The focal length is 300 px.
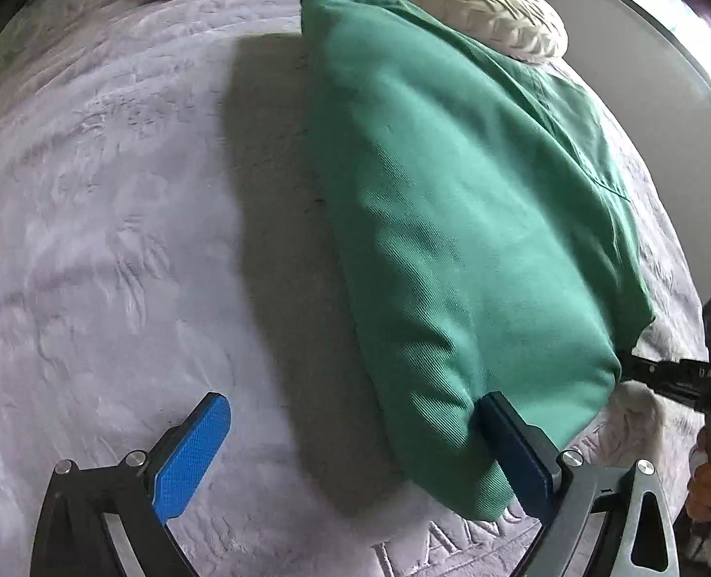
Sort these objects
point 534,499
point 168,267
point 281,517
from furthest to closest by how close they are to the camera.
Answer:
point 168,267 > point 281,517 > point 534,499

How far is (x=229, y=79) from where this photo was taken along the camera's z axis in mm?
185

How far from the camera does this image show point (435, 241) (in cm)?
12.3

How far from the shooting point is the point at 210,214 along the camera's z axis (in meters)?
0.151

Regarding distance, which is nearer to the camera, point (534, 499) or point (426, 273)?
point (534, 499)

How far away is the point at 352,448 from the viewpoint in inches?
5.00

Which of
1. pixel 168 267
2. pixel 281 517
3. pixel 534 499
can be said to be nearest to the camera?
pixel 534 499

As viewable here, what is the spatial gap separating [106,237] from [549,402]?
0.925ft

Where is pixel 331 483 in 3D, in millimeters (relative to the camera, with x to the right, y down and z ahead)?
(-11, 92, 119)

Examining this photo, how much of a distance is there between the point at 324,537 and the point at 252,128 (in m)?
0.244

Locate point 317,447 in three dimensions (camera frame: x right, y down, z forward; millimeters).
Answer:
(-18, 74, 125)

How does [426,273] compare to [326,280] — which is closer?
[426,273]

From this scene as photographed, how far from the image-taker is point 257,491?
0.368ft

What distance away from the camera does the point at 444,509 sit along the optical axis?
0.118 m

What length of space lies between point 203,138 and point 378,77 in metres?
0.119

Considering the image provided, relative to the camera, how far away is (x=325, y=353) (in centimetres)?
14.1

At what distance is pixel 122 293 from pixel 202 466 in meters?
0.110

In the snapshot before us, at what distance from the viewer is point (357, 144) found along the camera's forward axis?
131 millimetres

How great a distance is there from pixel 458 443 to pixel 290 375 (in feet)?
0.266

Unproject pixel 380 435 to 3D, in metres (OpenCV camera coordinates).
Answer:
(0.012, 0.070, 0.131)

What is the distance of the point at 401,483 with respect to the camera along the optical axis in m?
0.122

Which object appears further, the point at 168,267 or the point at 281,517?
the point at 168,267

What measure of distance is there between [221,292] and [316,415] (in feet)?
0.253
